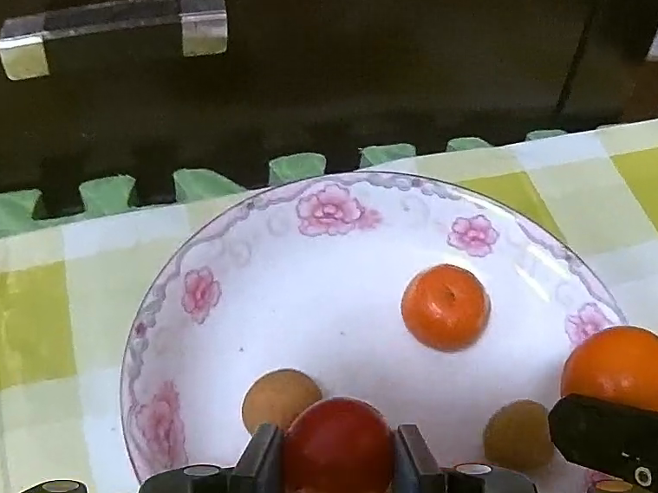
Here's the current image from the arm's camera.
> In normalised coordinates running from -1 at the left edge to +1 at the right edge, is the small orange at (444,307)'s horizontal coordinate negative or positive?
Positive.
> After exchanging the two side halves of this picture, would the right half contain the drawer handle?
Yes.
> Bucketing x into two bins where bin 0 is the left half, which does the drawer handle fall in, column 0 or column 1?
Column 0.
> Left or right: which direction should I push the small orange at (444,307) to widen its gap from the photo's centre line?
Right.
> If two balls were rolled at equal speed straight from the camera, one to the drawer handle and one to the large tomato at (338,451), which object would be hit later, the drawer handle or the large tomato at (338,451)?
The drawer handle.
